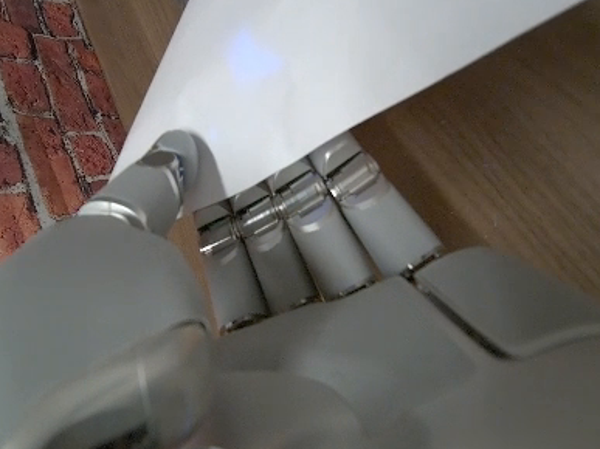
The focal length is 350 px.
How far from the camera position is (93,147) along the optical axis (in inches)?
21.00

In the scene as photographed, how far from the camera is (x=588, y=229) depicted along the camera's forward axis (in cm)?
19.9

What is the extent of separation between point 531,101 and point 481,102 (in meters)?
0.02

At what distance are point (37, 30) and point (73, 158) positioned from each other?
36.0 centimetres

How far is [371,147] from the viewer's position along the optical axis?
0.885 feet

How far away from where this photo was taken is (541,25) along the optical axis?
20.0cm

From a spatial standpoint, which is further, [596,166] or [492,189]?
[492,189]

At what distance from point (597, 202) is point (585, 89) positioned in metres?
0.05

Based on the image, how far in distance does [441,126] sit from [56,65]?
0.65 meters

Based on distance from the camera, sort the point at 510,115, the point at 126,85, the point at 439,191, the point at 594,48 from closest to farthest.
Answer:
1. the point at 594,48
2. the point at 510,115
3. the point at 439,191
4. the point at 126,85

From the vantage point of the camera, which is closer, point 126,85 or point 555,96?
point 555,96

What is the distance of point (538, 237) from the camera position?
212 mm

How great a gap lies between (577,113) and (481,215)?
0.06 meters

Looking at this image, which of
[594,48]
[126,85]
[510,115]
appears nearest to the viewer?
[594,48]

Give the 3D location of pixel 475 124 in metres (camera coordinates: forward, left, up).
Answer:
(0.225, -0.103, 0.056)

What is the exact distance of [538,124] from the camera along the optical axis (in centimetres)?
20.6

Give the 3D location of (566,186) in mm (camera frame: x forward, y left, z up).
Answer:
(202, -136, 18)

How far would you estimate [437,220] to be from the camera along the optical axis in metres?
0.24

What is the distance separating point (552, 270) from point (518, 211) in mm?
33

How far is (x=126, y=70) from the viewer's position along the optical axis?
54.7 cm

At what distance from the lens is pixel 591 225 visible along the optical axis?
198 millimetres

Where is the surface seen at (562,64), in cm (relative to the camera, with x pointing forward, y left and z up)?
(19.7, -13.2, 7.6)

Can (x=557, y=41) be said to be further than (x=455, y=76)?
No
